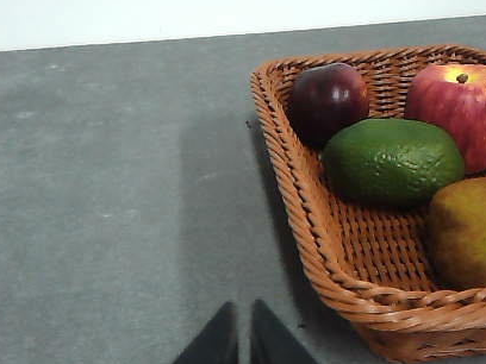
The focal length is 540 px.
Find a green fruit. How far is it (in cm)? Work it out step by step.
Pixel: (380, 162)
Edge pixels: (323, 162), (463, 162)
Apparent span = 463 - 323 = 140 px
Real span: about 8.4 cm
Distance from the camera = focal length * real span / apparent span = 540 * 8.4 / 140 = 32.4 cm
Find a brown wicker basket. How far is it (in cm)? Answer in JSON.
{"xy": [363, 258], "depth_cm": 30.5}
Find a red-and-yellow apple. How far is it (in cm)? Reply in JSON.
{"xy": [465, 98], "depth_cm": 34.0}
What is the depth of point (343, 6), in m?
0.711
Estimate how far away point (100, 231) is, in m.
0.356
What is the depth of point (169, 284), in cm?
30.9
